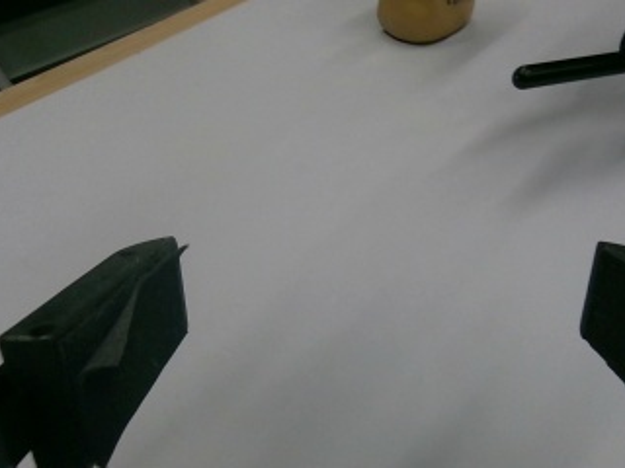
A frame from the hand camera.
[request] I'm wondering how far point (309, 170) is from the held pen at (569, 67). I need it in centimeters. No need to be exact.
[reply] Looks like 15 centimeters.
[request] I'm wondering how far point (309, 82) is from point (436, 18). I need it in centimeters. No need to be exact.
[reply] Looks like 11 centimeters.
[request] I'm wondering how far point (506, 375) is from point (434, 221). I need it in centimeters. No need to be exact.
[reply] Looks like 9 centimeters.
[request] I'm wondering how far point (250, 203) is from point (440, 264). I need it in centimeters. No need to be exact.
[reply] Looks like 11 centimeters.
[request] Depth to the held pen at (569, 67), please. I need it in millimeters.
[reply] 209 millimeters or so.
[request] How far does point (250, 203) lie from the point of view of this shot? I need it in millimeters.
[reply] Point (250, 203) sits about 249 millimeters away.
